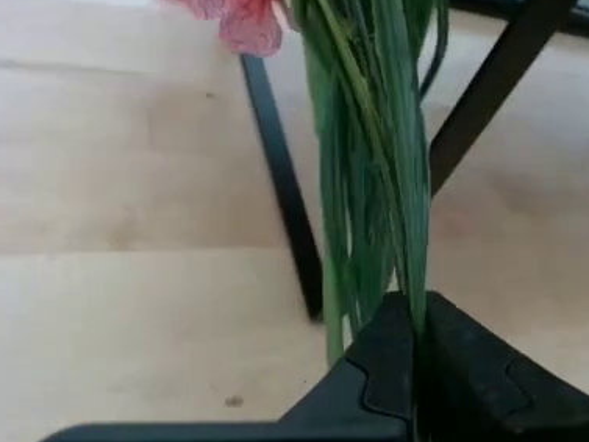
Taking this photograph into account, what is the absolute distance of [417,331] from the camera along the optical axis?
0.280 feet

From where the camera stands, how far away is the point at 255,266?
195 mm

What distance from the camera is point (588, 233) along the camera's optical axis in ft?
0.86

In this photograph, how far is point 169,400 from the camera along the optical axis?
158 millimetres

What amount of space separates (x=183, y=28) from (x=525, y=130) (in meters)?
0.21

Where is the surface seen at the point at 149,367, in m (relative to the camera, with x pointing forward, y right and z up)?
(0.163, -0.044, -0.045)

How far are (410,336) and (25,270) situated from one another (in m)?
0.14

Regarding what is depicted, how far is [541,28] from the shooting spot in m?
0.12

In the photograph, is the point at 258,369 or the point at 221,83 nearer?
the point at 258,369

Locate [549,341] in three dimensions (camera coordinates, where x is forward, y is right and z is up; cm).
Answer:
(21.0, 11.2, -5.3)

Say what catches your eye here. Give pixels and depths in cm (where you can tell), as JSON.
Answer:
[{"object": "thin black shelf leg", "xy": [282, 167], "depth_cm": 22.8}, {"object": "wooden desk", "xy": [42, 167], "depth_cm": 19.6}, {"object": "flowers", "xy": [364, 136]}]

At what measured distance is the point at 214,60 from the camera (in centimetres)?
26.1

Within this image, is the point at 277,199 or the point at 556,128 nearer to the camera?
the point at 277,199

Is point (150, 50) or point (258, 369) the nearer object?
point (258, 369)

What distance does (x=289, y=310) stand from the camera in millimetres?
187

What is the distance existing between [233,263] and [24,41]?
0.14m

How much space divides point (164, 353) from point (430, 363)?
10.6 centimetres

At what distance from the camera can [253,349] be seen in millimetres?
175
